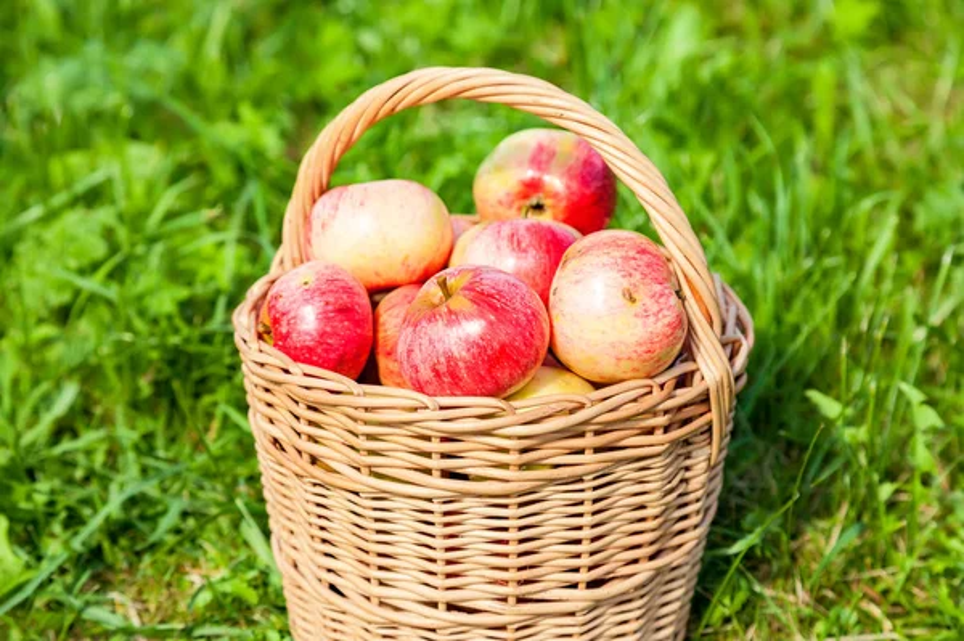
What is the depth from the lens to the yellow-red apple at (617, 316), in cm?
113.4
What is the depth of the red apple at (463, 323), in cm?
112.5
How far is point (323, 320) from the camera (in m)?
1.163
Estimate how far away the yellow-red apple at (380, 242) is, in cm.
120.9
